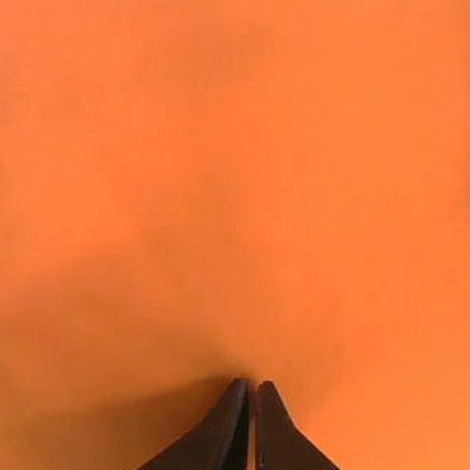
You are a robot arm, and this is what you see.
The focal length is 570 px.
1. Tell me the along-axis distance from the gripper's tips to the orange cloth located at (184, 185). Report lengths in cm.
2.4 centimetres
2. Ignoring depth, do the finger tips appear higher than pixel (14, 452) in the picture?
yes
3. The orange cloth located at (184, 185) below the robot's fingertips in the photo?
no
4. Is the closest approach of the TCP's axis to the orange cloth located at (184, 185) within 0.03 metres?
no
